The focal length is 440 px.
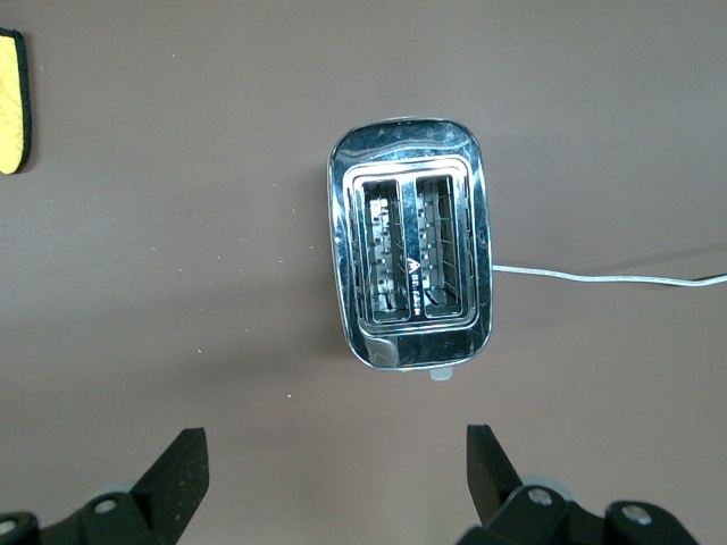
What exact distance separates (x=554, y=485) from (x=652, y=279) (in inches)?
13.11

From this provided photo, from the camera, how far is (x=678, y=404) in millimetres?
636

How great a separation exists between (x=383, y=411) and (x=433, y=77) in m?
0.468

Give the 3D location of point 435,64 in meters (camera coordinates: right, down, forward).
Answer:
(0.091, -0.277, 0.576)

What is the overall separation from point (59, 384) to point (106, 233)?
23.5 cm

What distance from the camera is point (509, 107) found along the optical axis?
1.913ft

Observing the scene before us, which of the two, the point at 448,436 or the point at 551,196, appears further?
the point at 448,436

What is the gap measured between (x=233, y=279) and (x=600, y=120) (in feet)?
1.784

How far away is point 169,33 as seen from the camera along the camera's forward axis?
0.572 meters

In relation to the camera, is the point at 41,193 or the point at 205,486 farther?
the point at 41,193

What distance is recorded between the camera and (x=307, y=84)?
580mm

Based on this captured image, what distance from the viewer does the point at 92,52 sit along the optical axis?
1.887 ft

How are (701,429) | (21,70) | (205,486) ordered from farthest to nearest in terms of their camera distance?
(701,429)
(21,70)
(205,486)

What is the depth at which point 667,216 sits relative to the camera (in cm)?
60.0

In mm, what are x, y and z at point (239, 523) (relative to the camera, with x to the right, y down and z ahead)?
(-193, 379, 661)

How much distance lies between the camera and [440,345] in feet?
1.438

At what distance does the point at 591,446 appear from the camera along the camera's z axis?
25.38 inches

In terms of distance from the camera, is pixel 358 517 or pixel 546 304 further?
pixel 358 517

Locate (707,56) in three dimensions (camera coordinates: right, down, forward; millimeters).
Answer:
(447, -286, 573)

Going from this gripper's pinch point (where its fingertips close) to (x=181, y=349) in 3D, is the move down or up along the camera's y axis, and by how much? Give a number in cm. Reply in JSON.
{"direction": "down", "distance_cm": 4.7}

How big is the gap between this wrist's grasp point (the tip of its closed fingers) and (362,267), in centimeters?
27.4

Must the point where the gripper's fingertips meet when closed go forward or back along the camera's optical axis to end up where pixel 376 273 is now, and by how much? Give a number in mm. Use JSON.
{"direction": "forward", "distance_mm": 292}

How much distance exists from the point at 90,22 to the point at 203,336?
1.452 ft

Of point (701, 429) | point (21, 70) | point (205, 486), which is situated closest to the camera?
point (205, 486)

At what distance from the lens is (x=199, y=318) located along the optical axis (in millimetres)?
620

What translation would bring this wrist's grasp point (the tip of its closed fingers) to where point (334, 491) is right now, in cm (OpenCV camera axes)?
(-3.7, 26.5, 49.1)

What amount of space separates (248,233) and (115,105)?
9.62 inches
